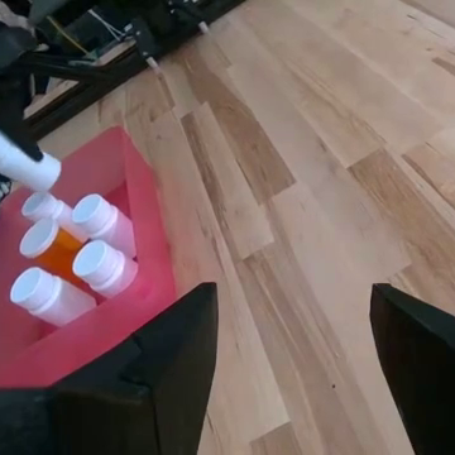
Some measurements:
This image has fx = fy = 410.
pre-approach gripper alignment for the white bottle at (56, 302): 20 cm left and 14 cm down
